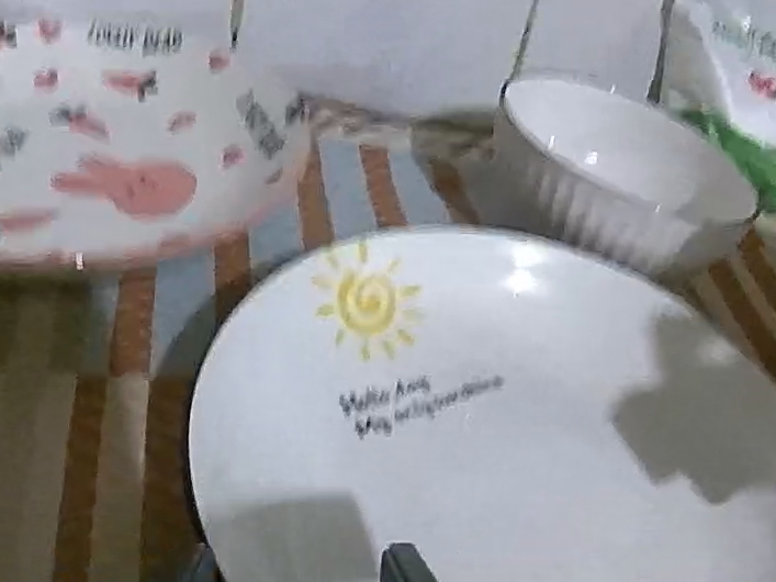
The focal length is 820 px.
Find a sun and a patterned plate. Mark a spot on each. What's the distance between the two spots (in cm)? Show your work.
Sun: at (369, 305), depth ≈ 26.7 cm
Patterned plate: at (40, 147), depth ≈ 33.3 cm
Gap across the image ≈ 15.3 cm
Depth gap = 33.3 − 26.7 = 6.6 cm
Total distance = √(gap across the image² + depth gap²) = √(15.3² + 6.6²) = 16.7 cm
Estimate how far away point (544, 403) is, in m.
0.264
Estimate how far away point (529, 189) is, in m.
0.298
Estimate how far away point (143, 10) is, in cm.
37.6
